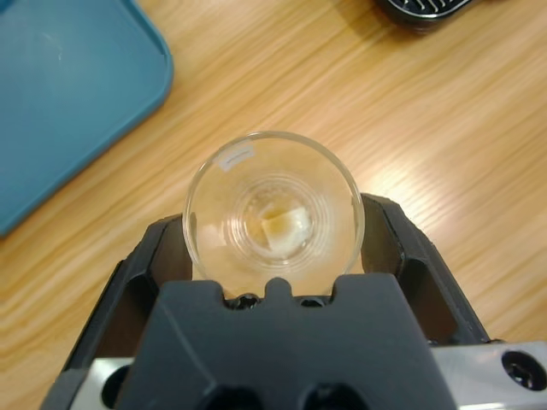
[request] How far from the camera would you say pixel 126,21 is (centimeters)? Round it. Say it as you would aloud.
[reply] Eighteen centimetres.
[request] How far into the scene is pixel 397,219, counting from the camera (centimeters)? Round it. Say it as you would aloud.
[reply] Ten centimetres.
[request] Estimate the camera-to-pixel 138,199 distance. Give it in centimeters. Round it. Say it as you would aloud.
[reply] Nineteen centimetres.
